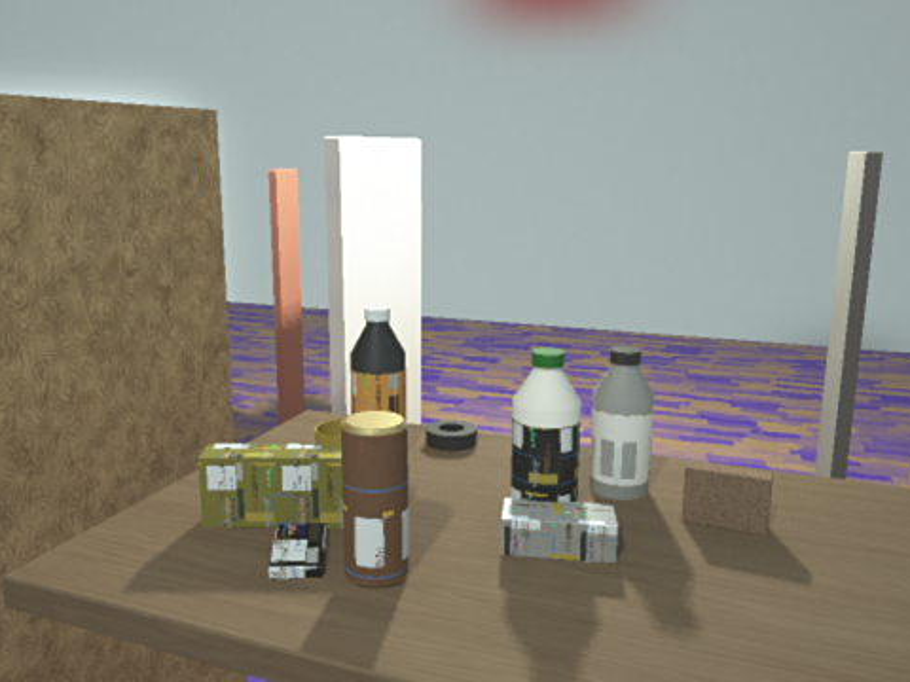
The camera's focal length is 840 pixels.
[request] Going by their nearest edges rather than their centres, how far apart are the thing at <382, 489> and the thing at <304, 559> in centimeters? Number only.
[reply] 1.8
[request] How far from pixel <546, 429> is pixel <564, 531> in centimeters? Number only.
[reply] 9.7
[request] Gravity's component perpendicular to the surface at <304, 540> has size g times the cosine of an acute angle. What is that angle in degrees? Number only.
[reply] 0
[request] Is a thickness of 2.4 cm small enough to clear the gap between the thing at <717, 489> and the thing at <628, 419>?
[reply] Yes
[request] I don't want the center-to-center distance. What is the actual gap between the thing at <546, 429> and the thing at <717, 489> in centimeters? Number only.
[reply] 9.6
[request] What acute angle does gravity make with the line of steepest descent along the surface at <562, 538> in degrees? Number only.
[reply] 0
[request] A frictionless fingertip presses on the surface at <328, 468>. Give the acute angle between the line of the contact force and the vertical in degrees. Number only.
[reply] 89
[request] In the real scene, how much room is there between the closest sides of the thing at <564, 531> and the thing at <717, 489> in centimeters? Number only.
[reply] 8.4
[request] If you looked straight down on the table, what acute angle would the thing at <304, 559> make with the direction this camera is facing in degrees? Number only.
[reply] 7
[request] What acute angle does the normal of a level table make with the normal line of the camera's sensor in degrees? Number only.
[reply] 77
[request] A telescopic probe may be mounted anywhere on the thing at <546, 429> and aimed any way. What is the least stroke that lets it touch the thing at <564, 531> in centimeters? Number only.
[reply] 2.2
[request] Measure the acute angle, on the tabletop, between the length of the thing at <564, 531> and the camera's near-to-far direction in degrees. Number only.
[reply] 83
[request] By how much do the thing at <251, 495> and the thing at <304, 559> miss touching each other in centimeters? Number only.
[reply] 0.8
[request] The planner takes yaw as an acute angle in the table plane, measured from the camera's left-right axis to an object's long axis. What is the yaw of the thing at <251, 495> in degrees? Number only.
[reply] 2
